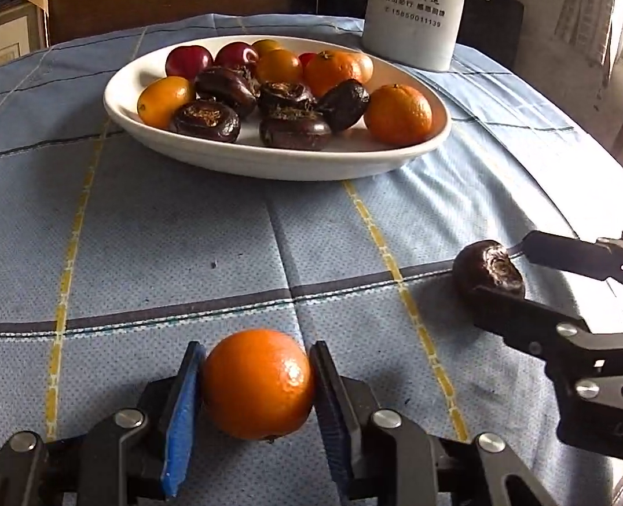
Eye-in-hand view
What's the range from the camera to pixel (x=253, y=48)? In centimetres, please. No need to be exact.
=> 27 centimetres
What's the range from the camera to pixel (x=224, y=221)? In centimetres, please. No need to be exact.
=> 18 centimetres
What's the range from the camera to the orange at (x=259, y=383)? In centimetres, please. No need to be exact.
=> 9 centimetres
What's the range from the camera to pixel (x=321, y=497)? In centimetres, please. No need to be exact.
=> 10 centimetres
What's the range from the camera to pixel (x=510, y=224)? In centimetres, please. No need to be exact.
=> 22 centimetres
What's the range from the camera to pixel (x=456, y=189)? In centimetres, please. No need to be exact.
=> 24 centimetres
